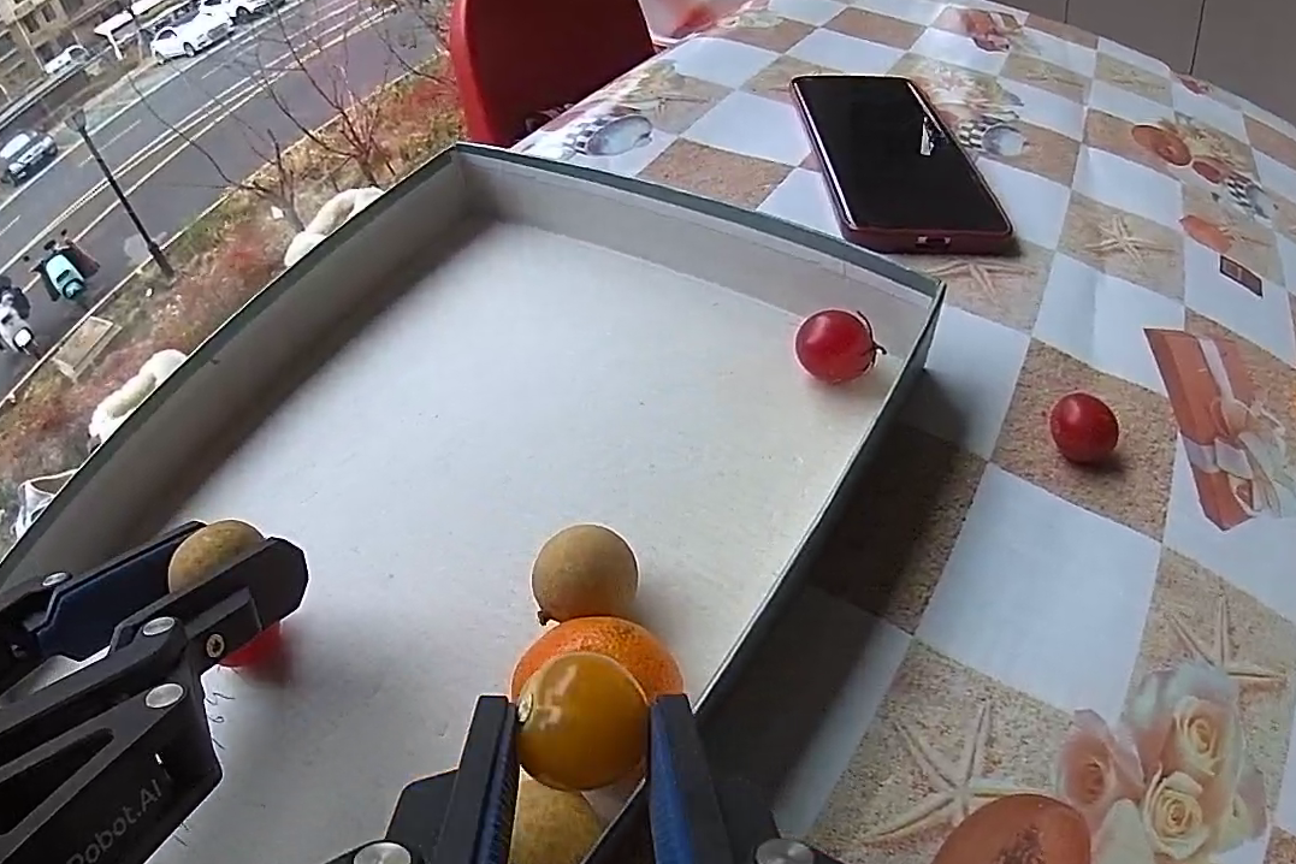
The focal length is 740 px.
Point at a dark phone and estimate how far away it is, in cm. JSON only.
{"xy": [906, 187], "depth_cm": 26.5}
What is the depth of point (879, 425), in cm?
17.7
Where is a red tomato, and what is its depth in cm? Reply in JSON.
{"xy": [839, 350], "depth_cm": 20.6}
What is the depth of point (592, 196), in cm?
26.0
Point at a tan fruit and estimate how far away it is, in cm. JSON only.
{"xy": [585, 567], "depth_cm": 16.8}
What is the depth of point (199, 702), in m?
0.116
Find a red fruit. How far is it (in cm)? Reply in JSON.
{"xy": [1080, 421], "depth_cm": 18.0}
